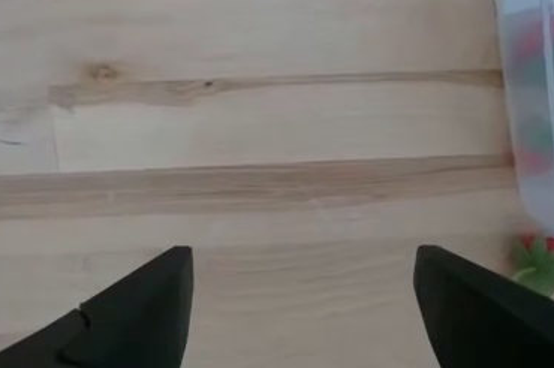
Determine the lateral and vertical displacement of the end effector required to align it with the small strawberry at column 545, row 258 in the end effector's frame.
Right by 0.142 m / down by 0.070 m.
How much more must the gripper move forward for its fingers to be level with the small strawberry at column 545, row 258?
0.137 m.
